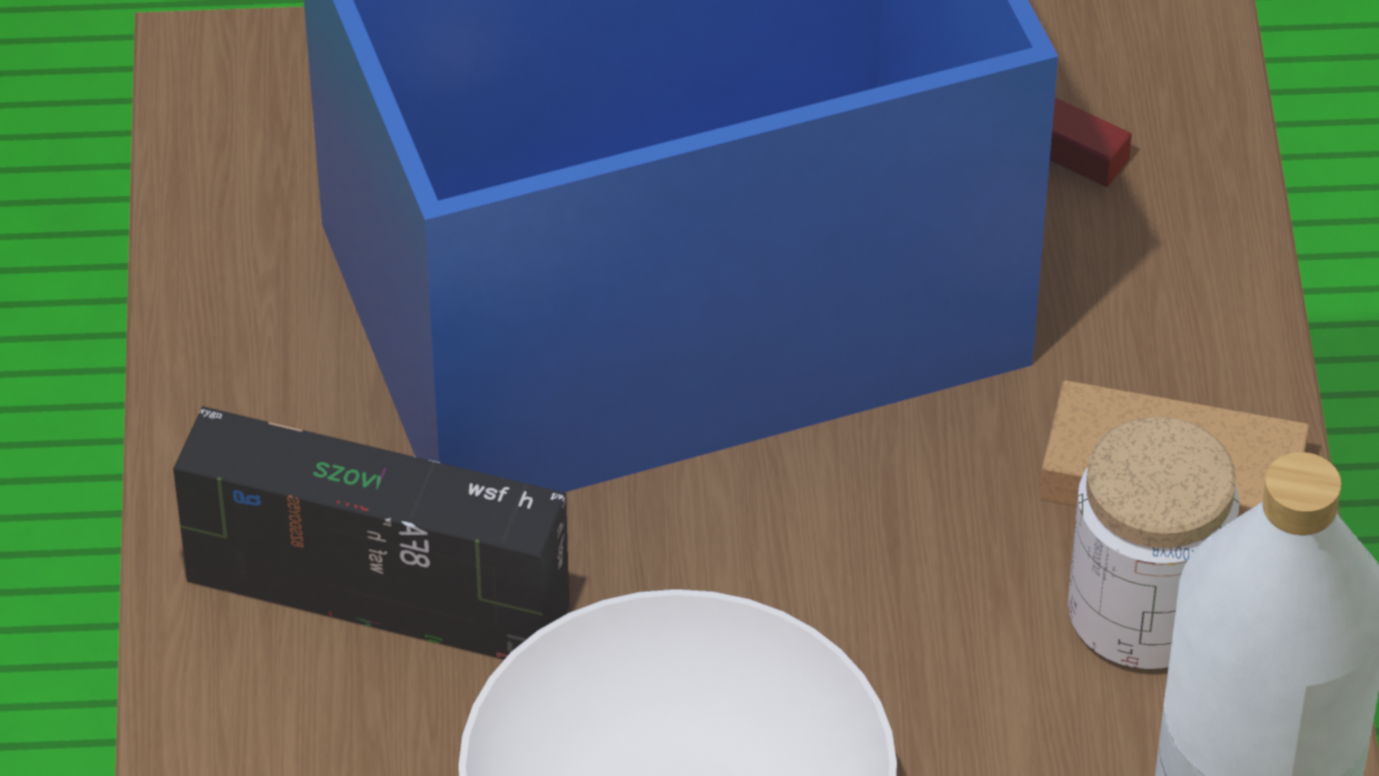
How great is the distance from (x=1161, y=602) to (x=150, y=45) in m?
0.634

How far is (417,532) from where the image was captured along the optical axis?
232.5 centimetres

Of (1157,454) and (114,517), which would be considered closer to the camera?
(1157,454)

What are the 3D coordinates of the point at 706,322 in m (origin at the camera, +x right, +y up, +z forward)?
(0.008, 0.030, 2.383)

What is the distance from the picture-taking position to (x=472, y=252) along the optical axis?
2289mm

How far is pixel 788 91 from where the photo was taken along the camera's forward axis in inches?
101.61

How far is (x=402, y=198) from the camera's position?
230.4cm

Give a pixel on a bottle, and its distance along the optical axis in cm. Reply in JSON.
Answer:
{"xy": [1276, 639], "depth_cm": 207.9}

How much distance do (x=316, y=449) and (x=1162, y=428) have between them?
386 millimetres

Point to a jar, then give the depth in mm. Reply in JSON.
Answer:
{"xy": [1144, 533], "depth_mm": 2300}

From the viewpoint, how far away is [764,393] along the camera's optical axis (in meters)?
2.439

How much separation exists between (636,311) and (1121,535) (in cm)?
24.6

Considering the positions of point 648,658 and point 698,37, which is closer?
point 648,658

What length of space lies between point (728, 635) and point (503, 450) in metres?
0.147

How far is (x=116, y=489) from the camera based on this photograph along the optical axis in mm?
3295

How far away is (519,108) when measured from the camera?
2522mm

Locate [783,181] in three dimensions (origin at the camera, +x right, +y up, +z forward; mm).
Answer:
(43, 93, 2325)

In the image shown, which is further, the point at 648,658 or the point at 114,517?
the point at 114,517

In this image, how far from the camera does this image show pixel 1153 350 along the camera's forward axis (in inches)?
98.46
